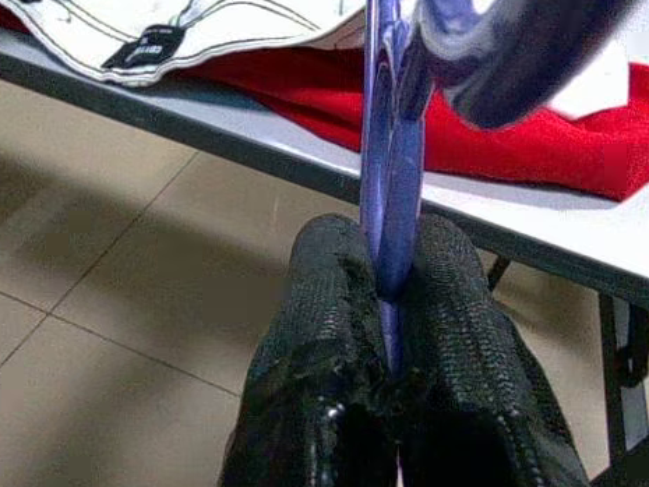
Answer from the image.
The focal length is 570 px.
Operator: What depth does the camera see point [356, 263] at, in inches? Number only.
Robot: 2.9
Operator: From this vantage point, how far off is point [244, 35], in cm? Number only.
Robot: 22.5
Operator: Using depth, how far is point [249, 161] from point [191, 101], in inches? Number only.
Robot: 1.5
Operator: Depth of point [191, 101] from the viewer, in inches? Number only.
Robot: 10.1
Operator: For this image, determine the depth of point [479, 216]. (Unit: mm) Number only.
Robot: 242
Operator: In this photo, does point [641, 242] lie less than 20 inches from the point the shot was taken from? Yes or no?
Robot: Yes.
